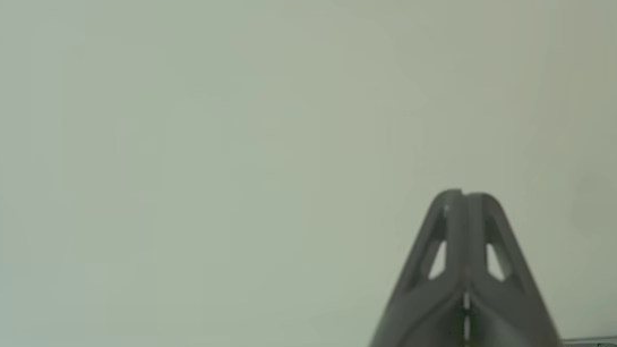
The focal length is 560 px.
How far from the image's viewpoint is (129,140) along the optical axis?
2.570ft

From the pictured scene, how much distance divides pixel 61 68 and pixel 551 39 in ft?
1.951

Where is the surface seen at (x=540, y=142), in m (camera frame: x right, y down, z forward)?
(0.327, -0.048, 0.739)

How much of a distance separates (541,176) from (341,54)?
0.340 meters

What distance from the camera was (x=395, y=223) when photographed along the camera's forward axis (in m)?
0.830

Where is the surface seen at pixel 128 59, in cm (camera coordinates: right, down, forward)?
(-20.4, -13.4, 72.4)

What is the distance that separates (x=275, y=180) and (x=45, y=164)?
0.954 ft

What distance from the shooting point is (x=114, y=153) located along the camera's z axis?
31.37 inches

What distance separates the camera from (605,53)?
2.170ft

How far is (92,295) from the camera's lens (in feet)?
3.086

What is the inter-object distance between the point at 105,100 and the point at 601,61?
630mm

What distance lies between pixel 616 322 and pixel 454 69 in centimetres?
60.8

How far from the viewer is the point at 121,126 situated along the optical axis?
77.4 cm

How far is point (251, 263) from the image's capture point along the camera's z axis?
88.4 centimetres

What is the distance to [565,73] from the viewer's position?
68.2cm

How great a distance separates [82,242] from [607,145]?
30.41 inches

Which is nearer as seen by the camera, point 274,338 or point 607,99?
point 607,99

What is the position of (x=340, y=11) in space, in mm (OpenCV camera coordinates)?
(40, -192, 675)

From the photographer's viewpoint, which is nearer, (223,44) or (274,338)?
(223,44)

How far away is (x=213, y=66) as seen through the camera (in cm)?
71.9

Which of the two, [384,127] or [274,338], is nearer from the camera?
[384,127]
